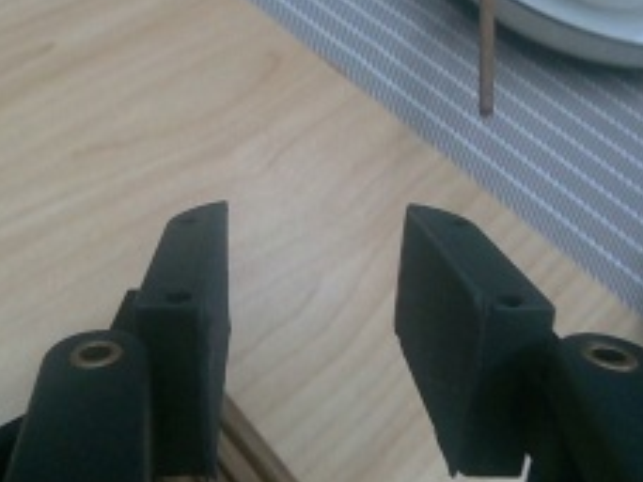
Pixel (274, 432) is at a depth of 17.6 centimetres.
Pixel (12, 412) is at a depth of 16.4 centimetres.
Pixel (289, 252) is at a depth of 21.0 centimetres.
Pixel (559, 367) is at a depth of 7.3 centimetres.
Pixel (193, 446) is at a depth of 7.8 centimetres.
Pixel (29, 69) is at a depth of 23.4 centimetres.
